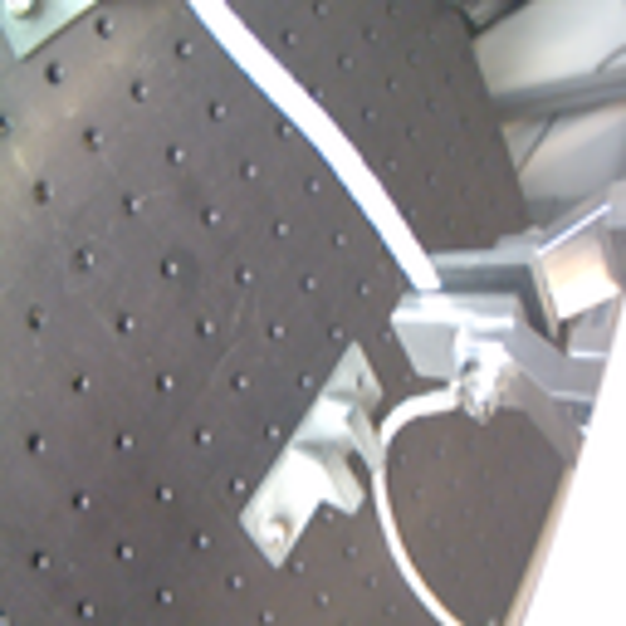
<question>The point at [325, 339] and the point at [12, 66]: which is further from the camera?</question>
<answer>The point at [325, 339].</answer>
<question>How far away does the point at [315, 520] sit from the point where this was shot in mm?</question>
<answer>244 mm.</answer>
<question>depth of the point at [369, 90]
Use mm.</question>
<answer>255 mm.</answer>
